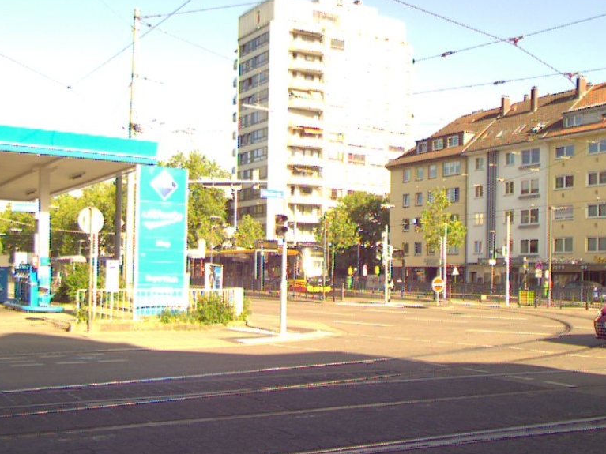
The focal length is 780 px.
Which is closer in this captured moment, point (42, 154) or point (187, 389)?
point (187, 389)

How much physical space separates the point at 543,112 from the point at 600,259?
1702 centimetres

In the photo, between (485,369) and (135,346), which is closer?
(485,369)

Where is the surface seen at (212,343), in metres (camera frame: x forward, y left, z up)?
(15.43, 1.83, -2.24)

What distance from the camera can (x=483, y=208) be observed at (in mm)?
79989

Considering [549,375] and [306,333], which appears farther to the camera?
[306,333]

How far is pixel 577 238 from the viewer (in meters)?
70.7

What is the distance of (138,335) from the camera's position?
16.4 m

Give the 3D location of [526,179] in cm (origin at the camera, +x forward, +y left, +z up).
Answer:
(7602, -2132, 425)

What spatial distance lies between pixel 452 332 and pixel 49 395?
1197 centimetres

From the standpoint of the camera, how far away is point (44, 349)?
13.7 m

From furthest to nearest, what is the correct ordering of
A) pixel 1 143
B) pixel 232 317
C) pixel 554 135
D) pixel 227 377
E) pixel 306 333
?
1. pixel 554 135
2. pixel 1 143
3. pixel 232 317
4. pixel 306 333
5. pixel 227 377

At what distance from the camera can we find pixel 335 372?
10389 millimetres

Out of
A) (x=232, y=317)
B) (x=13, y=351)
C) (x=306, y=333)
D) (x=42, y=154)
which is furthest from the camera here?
(x=42, y=154)

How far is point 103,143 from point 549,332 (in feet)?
44.8

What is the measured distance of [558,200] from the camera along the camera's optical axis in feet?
239

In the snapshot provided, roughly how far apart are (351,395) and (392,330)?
11019 mm

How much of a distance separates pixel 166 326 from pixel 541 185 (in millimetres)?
61974

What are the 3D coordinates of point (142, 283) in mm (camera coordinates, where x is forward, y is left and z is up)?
(18573, 3890, -1329)

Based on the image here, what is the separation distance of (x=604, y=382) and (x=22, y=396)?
7.08 metres

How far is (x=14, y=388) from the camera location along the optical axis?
28.1ft

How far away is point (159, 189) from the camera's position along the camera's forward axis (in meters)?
19.8

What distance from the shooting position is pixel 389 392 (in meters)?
8.60
